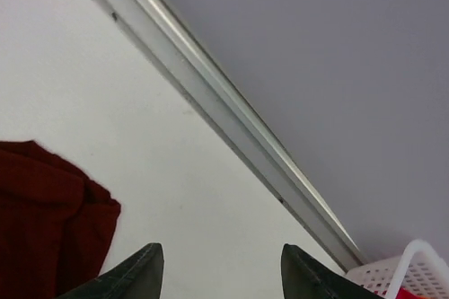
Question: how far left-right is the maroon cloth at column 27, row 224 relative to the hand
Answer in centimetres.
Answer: 15.3 to the left

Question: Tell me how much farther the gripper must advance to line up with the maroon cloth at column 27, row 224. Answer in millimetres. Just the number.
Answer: 85

